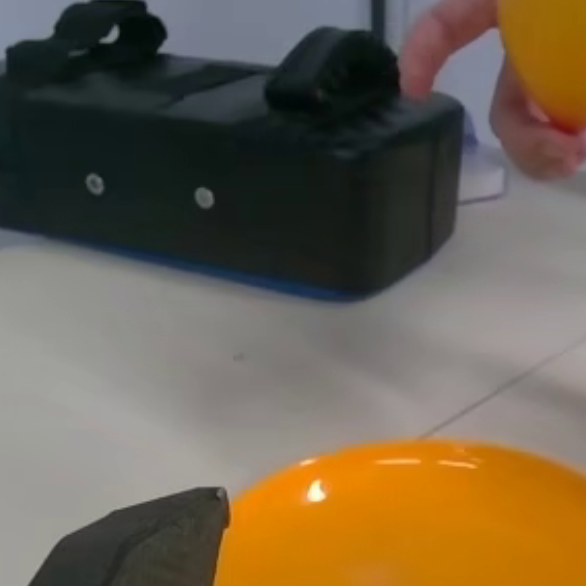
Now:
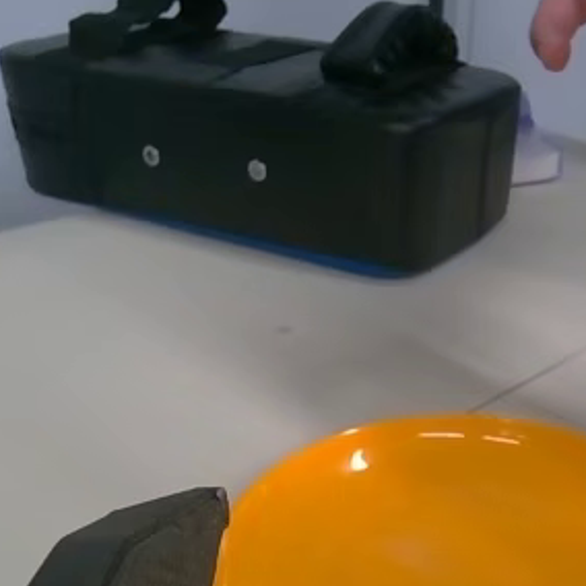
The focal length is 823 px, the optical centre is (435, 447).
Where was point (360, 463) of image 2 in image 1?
[318, 493]
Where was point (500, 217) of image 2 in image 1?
[447, 236]
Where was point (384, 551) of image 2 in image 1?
[346, 581]
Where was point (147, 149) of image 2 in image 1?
[91, 178]
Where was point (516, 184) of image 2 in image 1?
[463, 202]
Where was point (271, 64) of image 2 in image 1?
[214, 91]
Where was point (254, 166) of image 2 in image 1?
[201, 193]
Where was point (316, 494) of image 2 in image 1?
[276, 525]
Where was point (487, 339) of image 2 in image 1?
[440, 360]
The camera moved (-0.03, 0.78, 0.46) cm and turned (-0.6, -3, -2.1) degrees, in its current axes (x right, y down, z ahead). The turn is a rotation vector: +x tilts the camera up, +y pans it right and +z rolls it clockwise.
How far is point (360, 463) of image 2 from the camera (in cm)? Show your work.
Same point in image 1: (318, 493)
Lens distortion: small
Without the rotation = (318, 493) rotated by (0.6, 3, 2.1) degrees = (360, 481)
Disparity in y = 481 - 463 = 18 px
Pixels from centre = 481 - 447 = 34 px
Depth = (focal length · move down - pixels from centre · move ahead) / disparity = (823 · 0.78 - 34 · 0.46) / 18 = (641.94 - 15.64) / 18 = 626.3 / 18 = 34.8 cm
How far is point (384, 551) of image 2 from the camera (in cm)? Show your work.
Same point in image 1: (346, 581)
Lens distortion: small
Without the rotation = (346, 581) rotated by (0.6, 3, 2.1) degrees = (385, 569)
Disparity in y = 569 - 551 = 18 px
Pixels from centre = 569 - 447 = 122 px
Depth = (focal length · move down - pixels from centre · move ahead) / disparity = (823 · 0.78 - 122 · 0.46) / 18 = (641.94 - 56.12) / 18 = 585.82 / 18 = 32.5 cm
